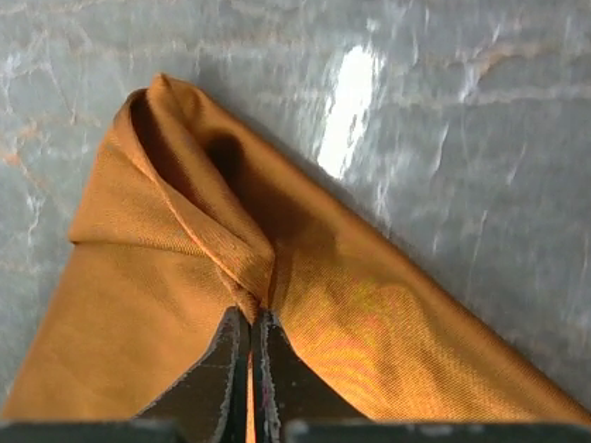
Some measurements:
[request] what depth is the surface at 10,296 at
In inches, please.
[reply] It's roughly 9.4 inches from the lens.
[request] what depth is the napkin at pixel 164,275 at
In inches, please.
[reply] It's roughly 7.3 inches from the lens.
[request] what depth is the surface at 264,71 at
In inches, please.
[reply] It's roughly 6.2 inches from the lens.
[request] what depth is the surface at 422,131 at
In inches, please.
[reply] It's roughly 5.6 inches from the lens.
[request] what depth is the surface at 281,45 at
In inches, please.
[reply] It's roughly 6.1 inches from the lens.
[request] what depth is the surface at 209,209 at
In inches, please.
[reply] It's roughly 6.0 inches from the lens.
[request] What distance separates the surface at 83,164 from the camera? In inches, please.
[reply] Somewhere near 7.8 inches.
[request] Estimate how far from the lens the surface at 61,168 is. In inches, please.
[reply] It's roughly 8.0 inches from the lens.
